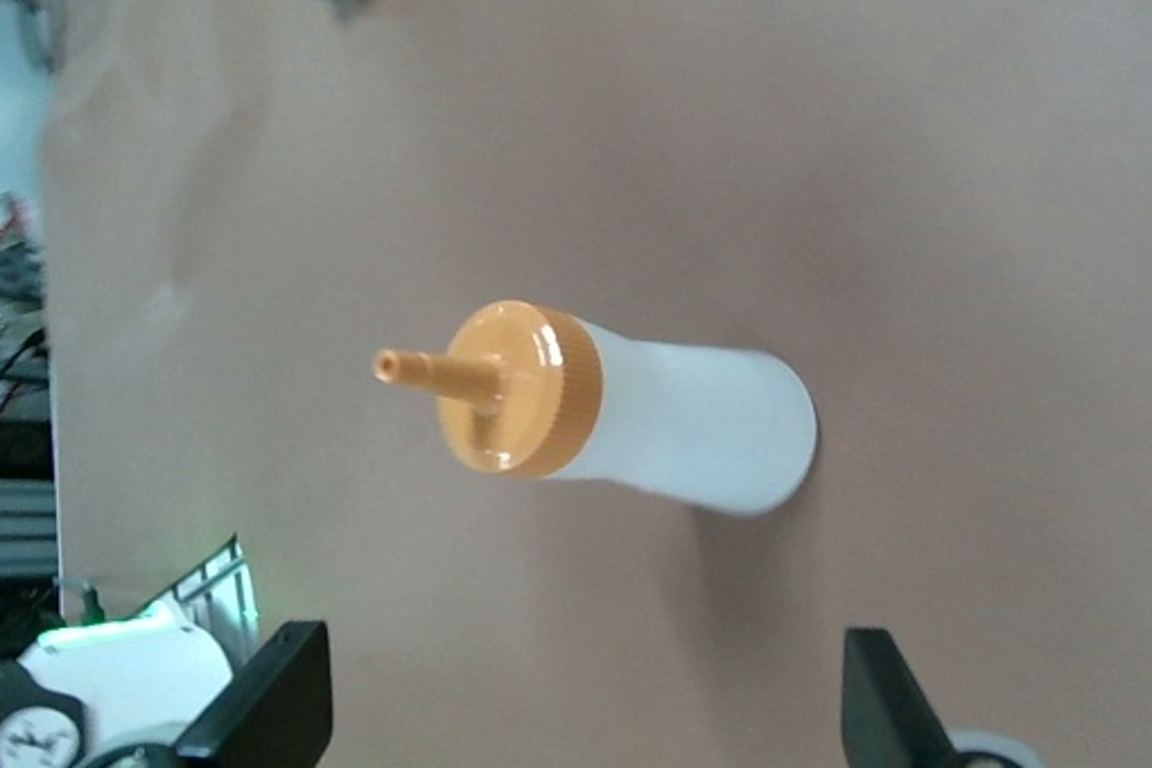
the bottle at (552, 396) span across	2 in
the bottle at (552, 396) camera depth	10 in
